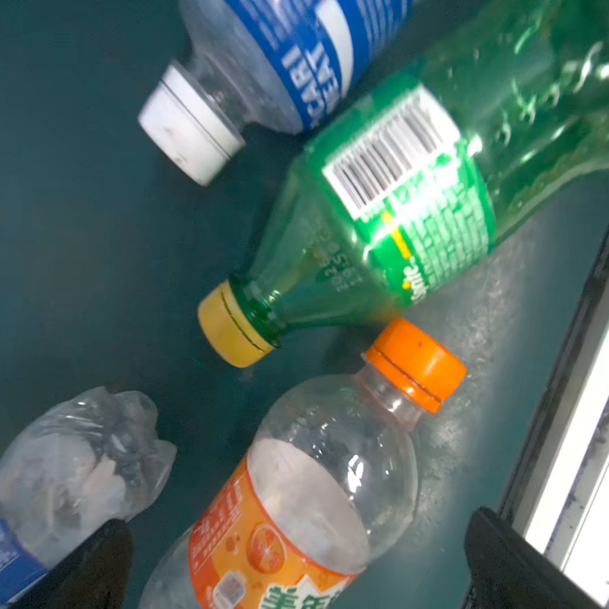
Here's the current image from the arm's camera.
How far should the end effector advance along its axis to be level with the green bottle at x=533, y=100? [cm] 4.0
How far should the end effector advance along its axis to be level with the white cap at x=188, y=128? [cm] 6.8
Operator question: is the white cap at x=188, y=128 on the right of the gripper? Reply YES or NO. NO.
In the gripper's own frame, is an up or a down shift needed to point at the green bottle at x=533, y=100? up
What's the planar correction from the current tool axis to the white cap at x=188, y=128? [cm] 3.5 left, then 9.2 up
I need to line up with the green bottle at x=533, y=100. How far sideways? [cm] 6.2 right
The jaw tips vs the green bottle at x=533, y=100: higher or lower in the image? Lower.
